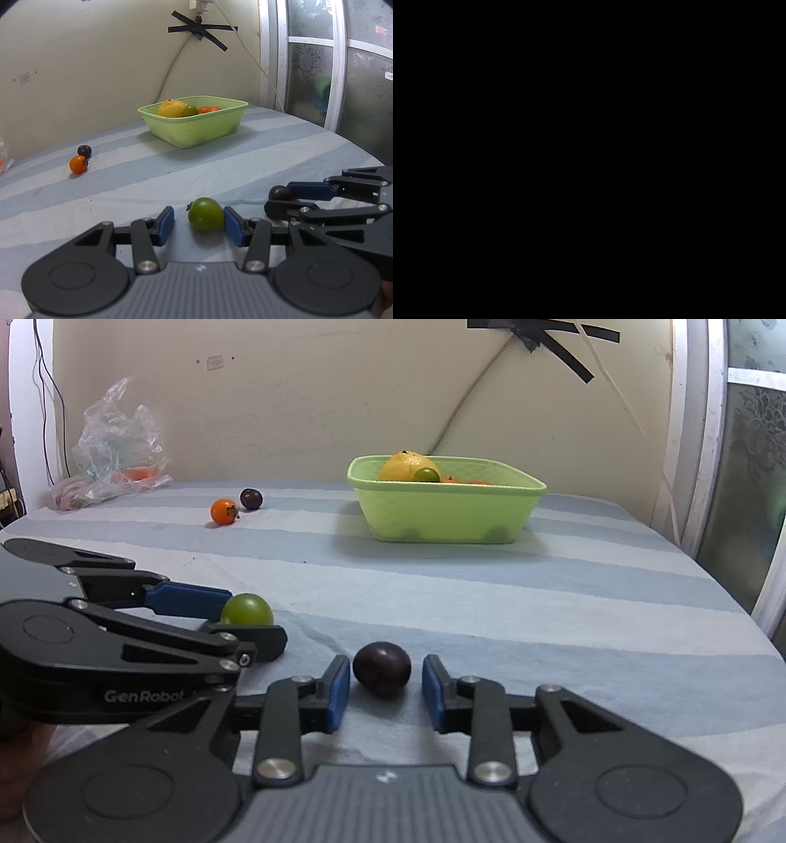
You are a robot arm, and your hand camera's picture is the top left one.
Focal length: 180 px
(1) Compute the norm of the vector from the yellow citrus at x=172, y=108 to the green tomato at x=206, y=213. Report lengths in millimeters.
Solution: Close to 234 mm.
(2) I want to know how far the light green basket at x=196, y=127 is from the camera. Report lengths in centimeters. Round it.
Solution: Somewhere near 26 cm.
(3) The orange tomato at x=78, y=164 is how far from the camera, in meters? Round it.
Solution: Approximately 0.23 m.
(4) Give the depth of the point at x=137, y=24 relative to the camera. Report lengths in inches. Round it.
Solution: The depth is 13 in.
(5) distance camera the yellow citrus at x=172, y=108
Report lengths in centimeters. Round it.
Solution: 31 cm.
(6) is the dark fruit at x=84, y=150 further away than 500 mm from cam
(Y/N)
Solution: N
